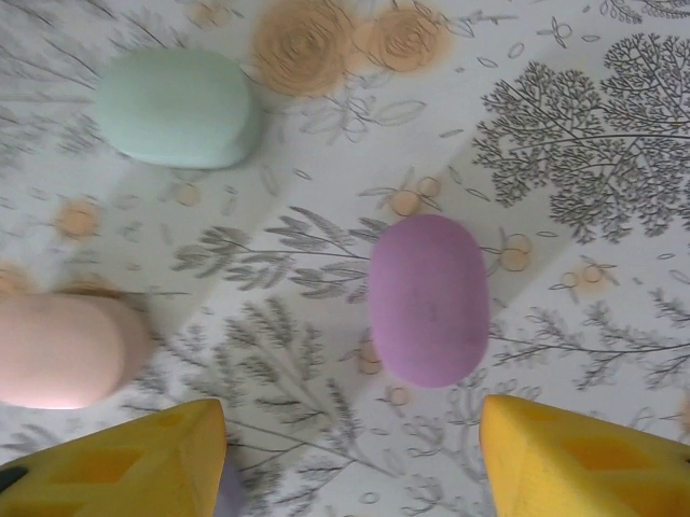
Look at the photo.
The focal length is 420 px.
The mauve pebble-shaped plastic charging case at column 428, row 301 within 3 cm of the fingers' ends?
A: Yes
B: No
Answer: B: No
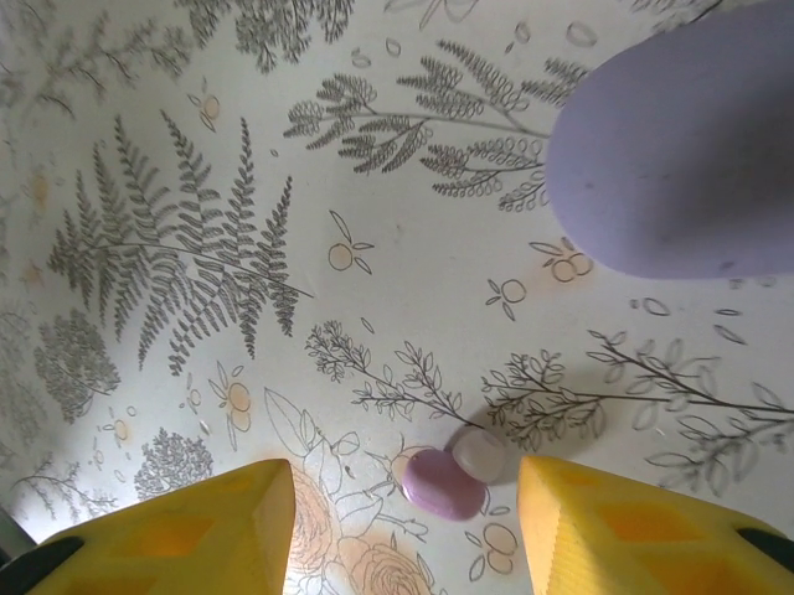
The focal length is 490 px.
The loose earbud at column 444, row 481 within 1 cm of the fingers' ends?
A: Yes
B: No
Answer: B: No
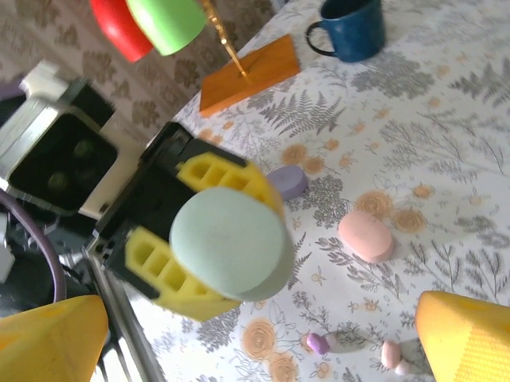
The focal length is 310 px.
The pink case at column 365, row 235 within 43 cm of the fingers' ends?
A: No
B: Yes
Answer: B: Yes
